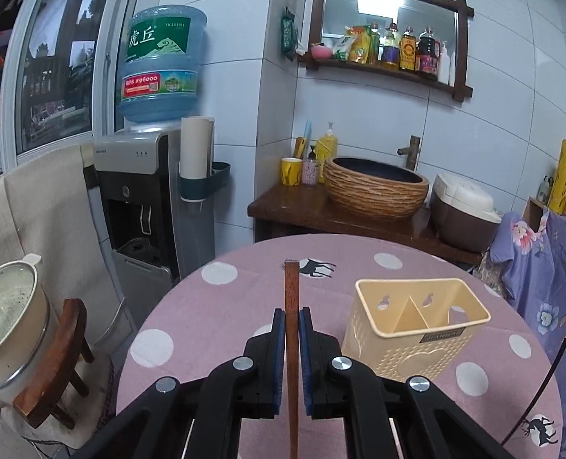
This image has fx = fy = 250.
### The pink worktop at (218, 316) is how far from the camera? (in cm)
36.9 centimeters

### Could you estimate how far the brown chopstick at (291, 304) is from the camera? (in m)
0.109 meters

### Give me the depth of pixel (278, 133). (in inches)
36.8 inches

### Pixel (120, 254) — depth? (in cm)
76.8 centimeters

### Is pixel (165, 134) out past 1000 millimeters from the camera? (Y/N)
N

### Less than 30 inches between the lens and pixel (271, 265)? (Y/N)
Y

